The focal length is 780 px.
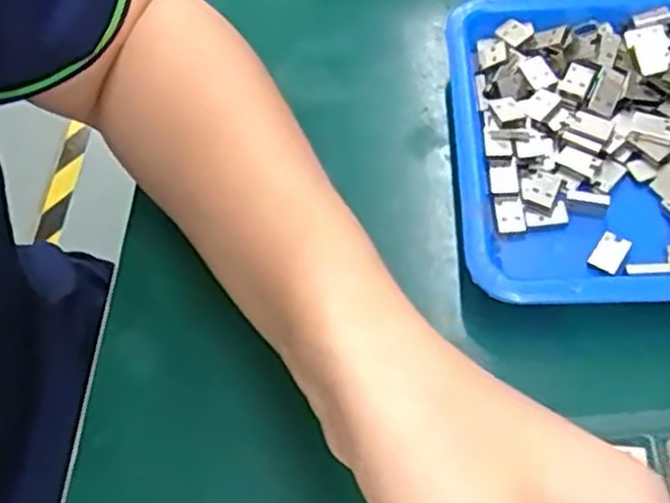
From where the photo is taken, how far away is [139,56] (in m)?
0.308

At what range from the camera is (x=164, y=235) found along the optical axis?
0.338 meters

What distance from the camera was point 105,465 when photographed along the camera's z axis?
12.02 inches

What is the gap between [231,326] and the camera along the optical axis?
32.8 cm

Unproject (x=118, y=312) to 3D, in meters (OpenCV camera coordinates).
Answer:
(-0.090, 0.024, 0.332)

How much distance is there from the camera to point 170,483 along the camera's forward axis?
30.0cm

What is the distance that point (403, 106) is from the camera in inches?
15.12

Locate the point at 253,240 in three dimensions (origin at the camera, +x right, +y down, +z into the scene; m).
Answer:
(-0.025, -0.004, 0.247)

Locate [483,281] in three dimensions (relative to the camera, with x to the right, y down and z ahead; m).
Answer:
(0.058, 0.011, 0.306)

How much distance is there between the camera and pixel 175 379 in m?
0.321

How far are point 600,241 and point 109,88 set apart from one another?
0.719ft

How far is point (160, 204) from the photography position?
32.9 cm

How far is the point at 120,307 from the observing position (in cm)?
33.3

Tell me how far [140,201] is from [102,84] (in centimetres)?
5.3
